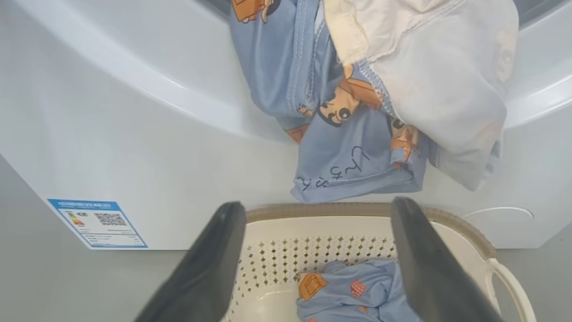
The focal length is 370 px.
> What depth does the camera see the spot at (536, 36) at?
~0.224 meters
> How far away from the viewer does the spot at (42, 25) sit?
~0.247 meters
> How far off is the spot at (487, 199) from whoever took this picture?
~0.347 meters
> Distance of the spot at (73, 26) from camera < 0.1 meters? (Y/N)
N
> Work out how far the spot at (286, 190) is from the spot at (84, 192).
~0.218 meters
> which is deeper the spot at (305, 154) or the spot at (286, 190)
The spot at (286, 190)
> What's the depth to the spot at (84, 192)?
~0.415 meters
